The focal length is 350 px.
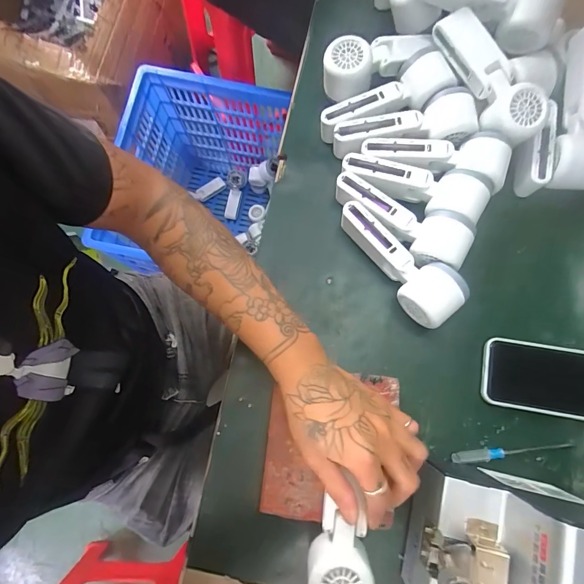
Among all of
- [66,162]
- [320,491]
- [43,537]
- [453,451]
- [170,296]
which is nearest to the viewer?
[66,162]

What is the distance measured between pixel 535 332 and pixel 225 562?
0.428 meters

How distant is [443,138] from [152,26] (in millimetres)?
1136

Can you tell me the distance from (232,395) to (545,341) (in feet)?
1.183

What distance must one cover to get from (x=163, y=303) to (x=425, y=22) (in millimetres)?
527

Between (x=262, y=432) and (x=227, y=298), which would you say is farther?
(x=262, y=432)

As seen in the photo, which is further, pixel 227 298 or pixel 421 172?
pixel 421 172

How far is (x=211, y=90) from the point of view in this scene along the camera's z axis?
0.905 metres

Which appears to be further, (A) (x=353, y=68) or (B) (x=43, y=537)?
(B) (x=43, y=537)

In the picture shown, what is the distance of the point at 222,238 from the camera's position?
0.355 m

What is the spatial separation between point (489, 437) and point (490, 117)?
0.363 m

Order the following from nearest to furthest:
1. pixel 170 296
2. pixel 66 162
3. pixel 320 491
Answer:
pixel 66 162, pixel 320 491, pixel 170 296

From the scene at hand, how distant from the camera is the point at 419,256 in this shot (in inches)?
15.62

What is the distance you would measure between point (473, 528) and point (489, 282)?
0.847 feet

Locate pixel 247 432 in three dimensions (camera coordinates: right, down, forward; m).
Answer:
(-0.050, 0.160, 0.393)

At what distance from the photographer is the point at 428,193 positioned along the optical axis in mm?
409

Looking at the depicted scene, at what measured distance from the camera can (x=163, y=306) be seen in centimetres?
56.1

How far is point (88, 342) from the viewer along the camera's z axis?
33.9 cm

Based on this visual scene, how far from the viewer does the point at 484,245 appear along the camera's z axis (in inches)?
16.74

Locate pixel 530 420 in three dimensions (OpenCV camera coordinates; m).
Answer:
(0.263, 0.143, 0.383)

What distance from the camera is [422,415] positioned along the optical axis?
1.283 feet

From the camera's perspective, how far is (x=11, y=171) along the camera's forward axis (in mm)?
247

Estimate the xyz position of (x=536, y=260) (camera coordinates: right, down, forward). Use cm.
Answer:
(29.4, -3.7, 42.6)
